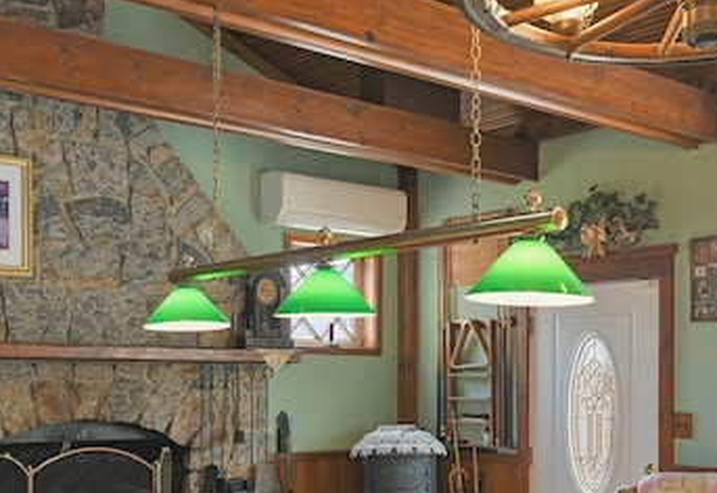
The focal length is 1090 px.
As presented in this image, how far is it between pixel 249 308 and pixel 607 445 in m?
2.16

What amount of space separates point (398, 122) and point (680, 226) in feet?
5.28

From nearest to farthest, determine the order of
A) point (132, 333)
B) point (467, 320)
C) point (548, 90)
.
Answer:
point (548, 90) → point (132, 333) → point (467, 320)

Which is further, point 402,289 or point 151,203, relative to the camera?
point 402,289

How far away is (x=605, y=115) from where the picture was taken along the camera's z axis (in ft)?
16.6

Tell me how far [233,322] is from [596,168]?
2.26m

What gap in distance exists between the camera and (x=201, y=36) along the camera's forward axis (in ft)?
20.7

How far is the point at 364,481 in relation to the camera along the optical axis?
6.34m

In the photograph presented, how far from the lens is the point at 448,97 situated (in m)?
6.41

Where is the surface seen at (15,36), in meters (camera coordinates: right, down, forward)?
(-1.42, -0.87, 4.59)

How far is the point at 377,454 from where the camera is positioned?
6235mm

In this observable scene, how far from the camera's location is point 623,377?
6030mm

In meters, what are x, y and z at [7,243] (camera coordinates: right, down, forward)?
(-1.70, -0.01, 5.32)

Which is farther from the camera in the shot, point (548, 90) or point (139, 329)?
point (139, 329)

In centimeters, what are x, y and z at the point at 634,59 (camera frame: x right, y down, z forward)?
(60, -41, 239)

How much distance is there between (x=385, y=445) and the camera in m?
6.24

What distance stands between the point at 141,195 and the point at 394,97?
1486 millimetres

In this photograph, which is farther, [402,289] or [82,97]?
[402,289]

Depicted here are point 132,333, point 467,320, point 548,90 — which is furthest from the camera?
point 467,320

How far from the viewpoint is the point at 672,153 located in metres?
5.89

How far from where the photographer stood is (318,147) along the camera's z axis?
5729 mm

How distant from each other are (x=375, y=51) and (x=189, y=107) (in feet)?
4.39

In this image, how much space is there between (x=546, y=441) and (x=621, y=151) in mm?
1754
